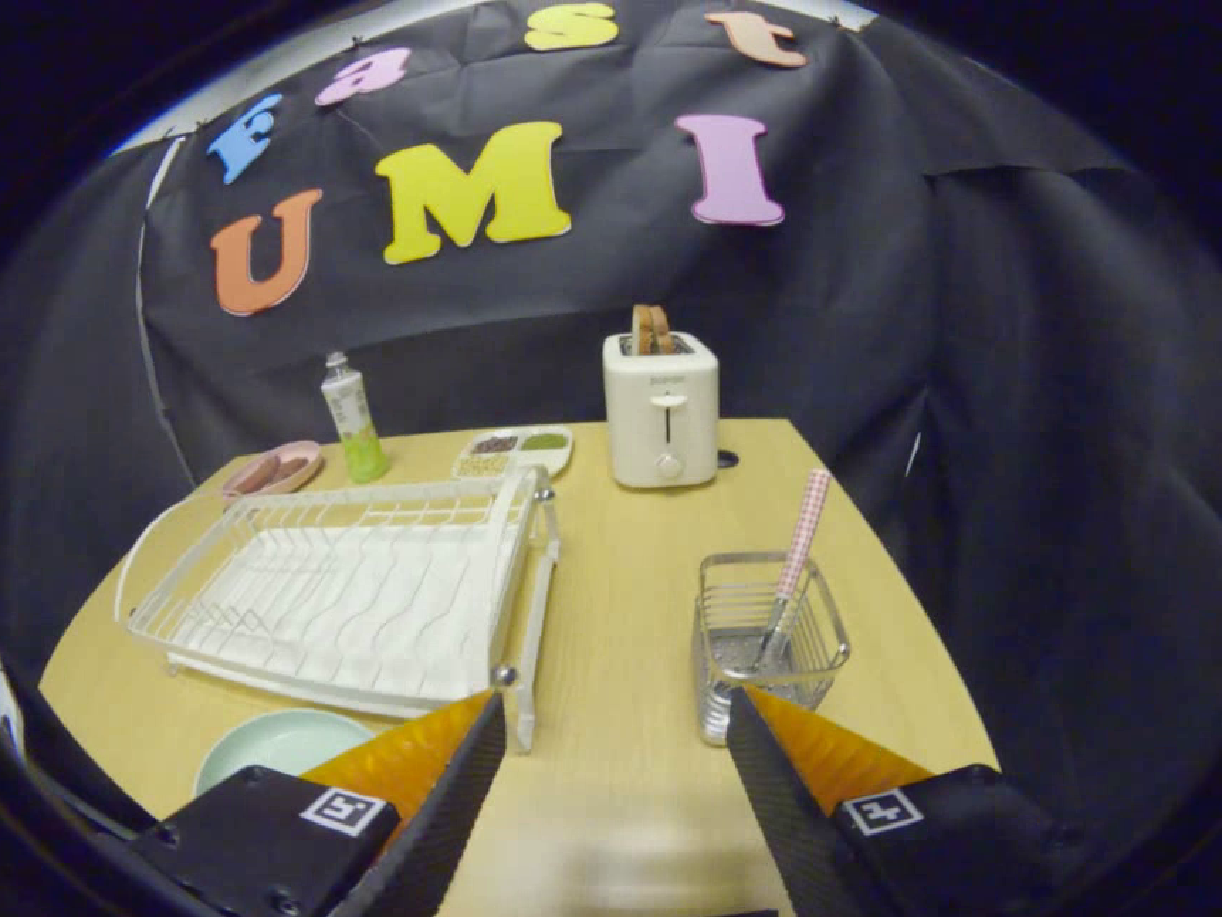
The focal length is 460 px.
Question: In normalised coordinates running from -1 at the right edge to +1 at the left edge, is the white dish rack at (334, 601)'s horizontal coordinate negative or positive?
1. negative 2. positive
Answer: 2.

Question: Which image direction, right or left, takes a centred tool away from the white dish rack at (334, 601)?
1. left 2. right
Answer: 2.

